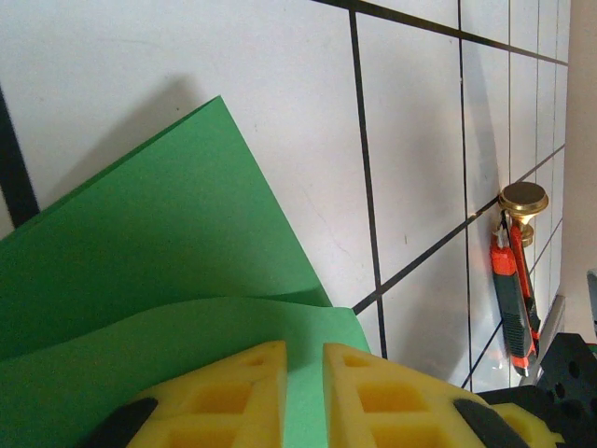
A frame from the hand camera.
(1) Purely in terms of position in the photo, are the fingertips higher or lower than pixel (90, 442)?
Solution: higher
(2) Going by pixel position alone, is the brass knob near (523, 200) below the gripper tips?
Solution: no
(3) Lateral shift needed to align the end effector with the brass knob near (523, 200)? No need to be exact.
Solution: 148mm to the right
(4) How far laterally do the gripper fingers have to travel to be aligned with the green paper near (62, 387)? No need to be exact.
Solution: 37mm to the left
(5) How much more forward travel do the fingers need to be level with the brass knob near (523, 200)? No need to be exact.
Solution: 157mm
